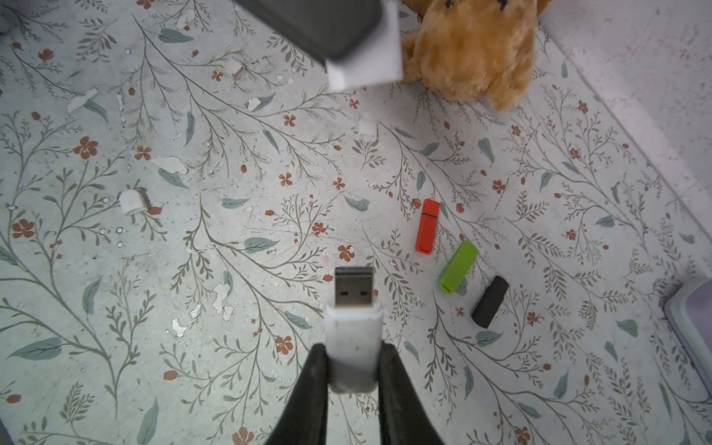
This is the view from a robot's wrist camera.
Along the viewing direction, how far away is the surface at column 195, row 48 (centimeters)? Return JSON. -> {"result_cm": 26.5}
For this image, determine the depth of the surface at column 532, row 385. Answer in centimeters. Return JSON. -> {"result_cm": 26.1}
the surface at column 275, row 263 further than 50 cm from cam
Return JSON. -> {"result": false}
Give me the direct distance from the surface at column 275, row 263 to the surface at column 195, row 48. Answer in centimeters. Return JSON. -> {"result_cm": 23.1}
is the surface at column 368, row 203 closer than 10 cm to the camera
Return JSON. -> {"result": false}
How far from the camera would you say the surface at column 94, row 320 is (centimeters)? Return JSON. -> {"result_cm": 20.3}
